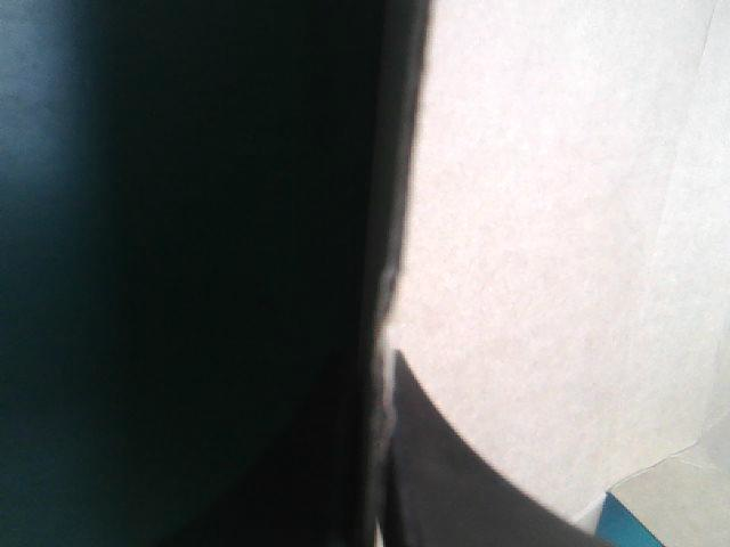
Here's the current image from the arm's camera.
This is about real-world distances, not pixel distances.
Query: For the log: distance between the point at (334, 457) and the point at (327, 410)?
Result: 0.013m
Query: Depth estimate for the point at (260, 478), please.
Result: 0.073m
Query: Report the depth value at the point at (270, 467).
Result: 0.075m
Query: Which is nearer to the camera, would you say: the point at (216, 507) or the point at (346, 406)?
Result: the point at (216, 507)
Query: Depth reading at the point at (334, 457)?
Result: 0.078m
